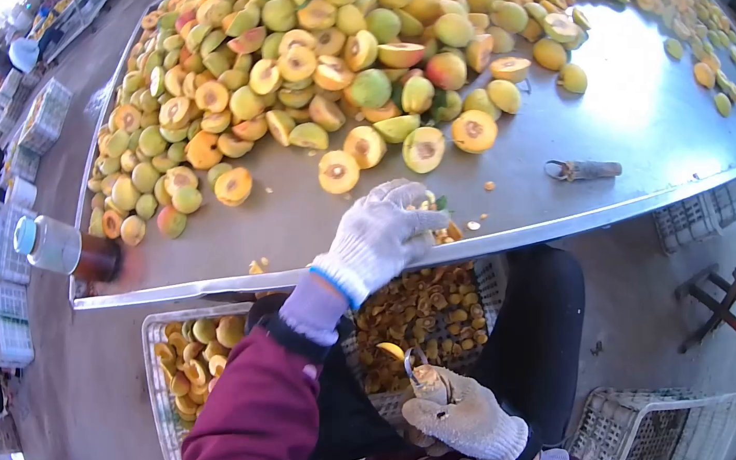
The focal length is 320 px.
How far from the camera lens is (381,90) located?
43.1cm

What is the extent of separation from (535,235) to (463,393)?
0.680 feet

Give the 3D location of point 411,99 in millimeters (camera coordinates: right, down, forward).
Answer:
(65, -184, 428)

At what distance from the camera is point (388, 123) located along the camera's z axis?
0.431 metres

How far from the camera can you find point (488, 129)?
1.377ft

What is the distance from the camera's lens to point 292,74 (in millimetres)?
422

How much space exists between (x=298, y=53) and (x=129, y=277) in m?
0.557

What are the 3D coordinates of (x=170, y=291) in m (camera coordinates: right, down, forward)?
(-0.297, 0.096, 0.412)

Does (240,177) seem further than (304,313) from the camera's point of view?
Yes

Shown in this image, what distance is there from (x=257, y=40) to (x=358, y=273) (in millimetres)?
406

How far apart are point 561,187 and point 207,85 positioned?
588 millimetres

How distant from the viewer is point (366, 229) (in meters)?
0.326

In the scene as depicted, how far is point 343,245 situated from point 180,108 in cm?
42.2

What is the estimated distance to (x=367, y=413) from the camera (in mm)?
433

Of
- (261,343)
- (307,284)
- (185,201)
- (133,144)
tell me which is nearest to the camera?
(261,343)

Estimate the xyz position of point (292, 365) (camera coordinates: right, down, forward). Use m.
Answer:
(-0.068, 0.126, 0.272)

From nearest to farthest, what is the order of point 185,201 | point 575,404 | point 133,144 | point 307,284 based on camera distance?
point 307,284, point 185,201, point 133,144, point 575,404

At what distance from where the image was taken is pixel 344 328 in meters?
0.367

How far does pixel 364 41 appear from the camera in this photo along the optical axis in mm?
413

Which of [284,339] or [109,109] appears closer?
[284,339]

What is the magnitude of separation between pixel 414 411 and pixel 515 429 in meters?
0.107

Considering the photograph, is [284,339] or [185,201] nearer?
[284,339]

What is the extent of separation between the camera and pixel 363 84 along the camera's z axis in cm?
42.7
